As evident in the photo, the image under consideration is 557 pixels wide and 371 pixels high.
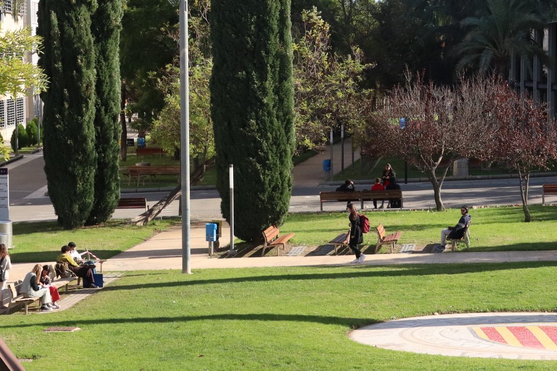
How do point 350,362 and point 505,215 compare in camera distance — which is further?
point 505,215

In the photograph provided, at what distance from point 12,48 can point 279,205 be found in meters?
17.3

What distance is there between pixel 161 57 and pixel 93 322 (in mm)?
39353

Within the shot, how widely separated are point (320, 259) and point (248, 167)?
4.09 metres

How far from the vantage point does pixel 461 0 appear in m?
61.3

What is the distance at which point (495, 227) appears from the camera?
30.9 meters

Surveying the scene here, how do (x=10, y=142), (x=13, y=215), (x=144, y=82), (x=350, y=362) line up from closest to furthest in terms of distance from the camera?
(x=350, y=362)
(x=13, y=215)
(x=144, y=82)
(x=10, y=142)

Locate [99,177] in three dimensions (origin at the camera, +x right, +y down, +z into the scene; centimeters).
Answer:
(-585, -27, 3402)

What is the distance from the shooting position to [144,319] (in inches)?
763

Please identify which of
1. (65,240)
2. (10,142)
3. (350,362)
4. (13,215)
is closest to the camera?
(350,362)

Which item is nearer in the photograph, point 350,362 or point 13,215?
point 350,362

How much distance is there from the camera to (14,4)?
65.9 meters

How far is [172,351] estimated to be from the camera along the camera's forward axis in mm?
16777

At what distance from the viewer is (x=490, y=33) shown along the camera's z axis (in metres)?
57.1

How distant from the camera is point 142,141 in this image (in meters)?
72.5

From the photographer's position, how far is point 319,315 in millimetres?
19370

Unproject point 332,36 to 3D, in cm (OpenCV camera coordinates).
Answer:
(327, -897, 6316)

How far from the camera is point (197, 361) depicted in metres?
16.0

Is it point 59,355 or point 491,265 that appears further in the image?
point 491,265

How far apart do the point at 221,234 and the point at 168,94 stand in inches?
516

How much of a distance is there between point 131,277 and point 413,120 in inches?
540

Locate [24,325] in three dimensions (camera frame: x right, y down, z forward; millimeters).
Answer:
(-4745, 2617, 19291)

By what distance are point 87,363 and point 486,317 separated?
7.46 metres
